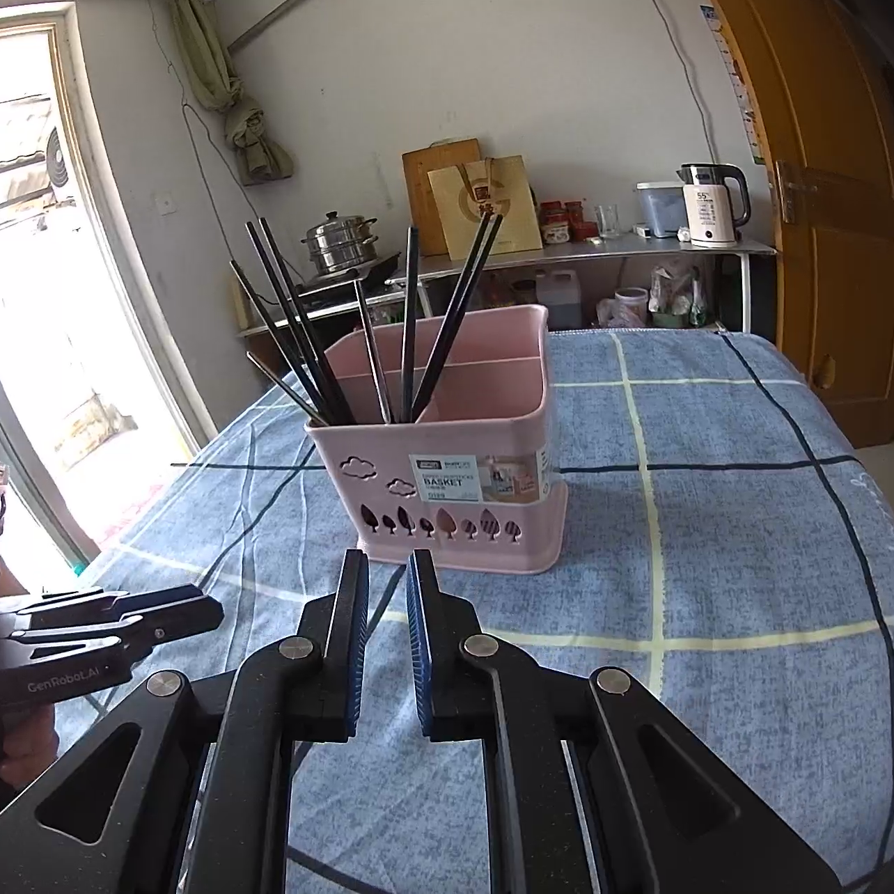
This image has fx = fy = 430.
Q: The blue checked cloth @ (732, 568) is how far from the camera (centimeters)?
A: 18.5
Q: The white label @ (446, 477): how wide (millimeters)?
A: 37
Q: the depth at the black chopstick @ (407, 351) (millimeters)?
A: 238
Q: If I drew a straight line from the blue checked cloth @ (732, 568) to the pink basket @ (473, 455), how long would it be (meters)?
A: 0.177
